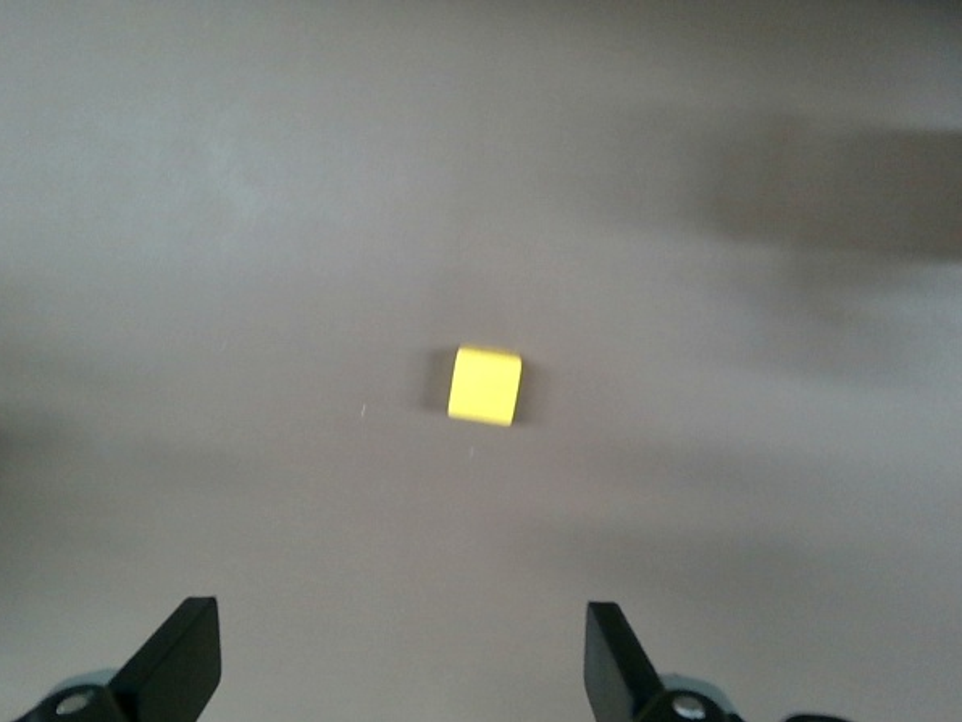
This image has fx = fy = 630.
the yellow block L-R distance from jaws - right 42 millimetres
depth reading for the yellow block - 481 millimetres
